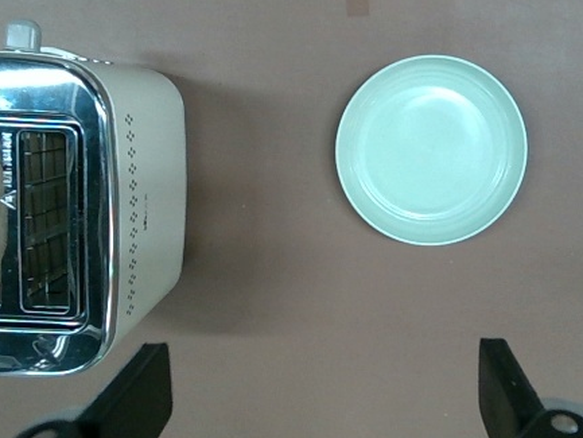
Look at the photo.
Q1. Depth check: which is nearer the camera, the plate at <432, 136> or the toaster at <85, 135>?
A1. The toaster.

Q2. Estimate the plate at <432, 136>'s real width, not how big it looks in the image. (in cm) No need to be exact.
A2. ~20 cm.

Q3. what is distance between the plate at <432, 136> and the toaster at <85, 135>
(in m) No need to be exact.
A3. ~0.33 m.

